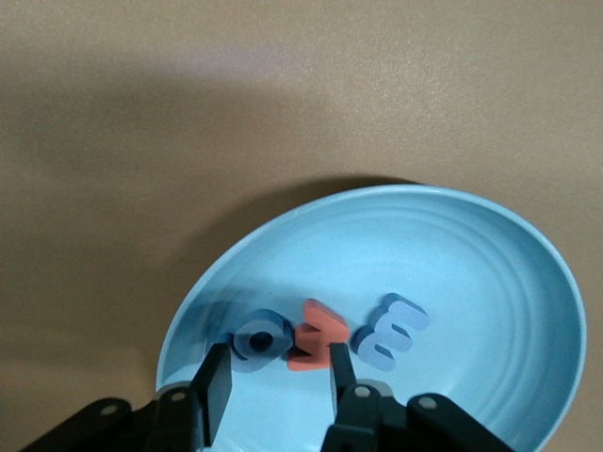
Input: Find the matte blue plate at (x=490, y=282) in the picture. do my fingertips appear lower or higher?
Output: Lower.
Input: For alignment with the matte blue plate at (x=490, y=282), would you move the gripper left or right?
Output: Right.
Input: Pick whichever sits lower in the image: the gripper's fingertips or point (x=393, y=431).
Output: Point (x=393, y=431).
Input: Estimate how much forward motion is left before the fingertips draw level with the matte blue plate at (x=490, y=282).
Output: 0.015 m.
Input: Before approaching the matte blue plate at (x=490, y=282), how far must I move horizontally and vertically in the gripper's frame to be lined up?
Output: 0.101 m right / 0.032 m up.
